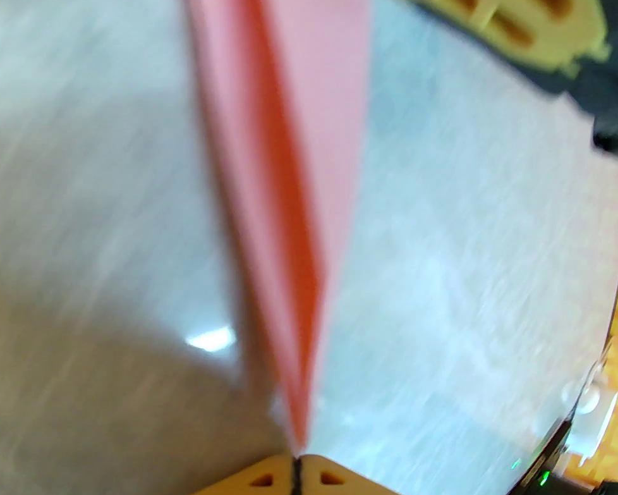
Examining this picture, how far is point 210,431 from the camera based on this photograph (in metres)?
0.07

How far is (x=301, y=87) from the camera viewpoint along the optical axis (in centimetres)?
7.1

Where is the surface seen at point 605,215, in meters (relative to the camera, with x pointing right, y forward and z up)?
(0.236, 0.270, 0.026)

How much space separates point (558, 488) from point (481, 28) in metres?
0.37

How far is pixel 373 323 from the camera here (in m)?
0.10

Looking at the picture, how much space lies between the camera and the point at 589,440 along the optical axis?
0.36m

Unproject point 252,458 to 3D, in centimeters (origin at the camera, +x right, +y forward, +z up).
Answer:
(-1.2, 8.4, -4.6)

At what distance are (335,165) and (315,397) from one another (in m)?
0.05

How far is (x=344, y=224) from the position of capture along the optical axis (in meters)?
0.09

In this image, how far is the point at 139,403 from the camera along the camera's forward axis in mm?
65

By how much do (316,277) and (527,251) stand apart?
4.52 inches

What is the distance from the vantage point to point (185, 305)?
6.7 cm

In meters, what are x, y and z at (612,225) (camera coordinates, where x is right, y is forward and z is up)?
(0.273, 0.302, 0.021)

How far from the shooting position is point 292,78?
0.229 feet

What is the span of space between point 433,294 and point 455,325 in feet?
0.07

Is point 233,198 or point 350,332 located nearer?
point 233,198

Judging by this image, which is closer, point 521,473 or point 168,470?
point 168,470

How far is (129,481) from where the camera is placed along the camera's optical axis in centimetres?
6.5

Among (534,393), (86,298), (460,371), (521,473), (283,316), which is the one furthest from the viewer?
(521,473)

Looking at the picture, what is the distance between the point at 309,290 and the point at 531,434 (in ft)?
0.86

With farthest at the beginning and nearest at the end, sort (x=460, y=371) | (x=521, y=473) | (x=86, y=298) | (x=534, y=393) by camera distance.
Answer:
(x=521, y=473) > (x=534, y=393) > (x=460, y=371) > (x=86, y=298)

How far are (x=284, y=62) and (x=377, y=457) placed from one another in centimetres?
10.8

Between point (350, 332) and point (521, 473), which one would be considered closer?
point (350, 332)
